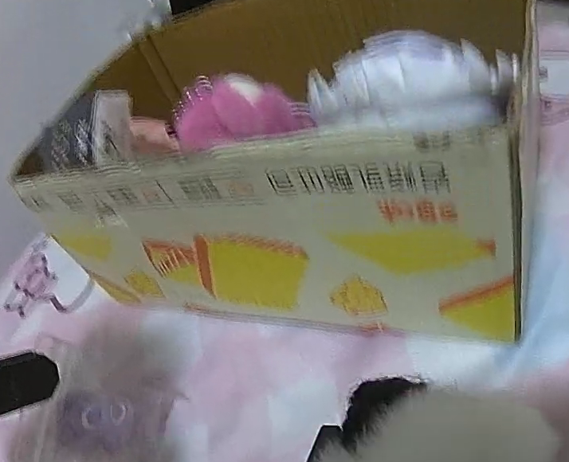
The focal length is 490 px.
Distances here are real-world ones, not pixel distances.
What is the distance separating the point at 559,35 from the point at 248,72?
27.8cm

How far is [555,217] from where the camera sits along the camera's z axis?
0.717ft

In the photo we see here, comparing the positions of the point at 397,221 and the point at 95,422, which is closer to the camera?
the point at 397,221

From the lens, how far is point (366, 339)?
0.217 metres

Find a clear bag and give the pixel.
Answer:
[96, 432]

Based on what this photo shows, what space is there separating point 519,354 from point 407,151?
0.110 meters

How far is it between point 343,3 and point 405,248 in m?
0.156

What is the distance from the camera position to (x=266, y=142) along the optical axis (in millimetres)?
144

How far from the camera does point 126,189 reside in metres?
0.188

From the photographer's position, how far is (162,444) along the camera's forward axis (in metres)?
0.222

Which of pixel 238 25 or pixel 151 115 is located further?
pixel 151 115

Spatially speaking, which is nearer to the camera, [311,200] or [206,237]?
[311,200]

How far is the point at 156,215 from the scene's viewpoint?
0.648ft

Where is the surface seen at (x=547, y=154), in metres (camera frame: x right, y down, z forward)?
(0.145, -0.048, 0.250)

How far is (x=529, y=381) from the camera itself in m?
0.171

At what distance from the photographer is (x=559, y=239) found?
0.210 m

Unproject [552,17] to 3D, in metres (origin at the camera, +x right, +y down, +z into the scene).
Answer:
(0.520, -0.478, 0.860)

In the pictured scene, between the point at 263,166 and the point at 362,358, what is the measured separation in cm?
10.5
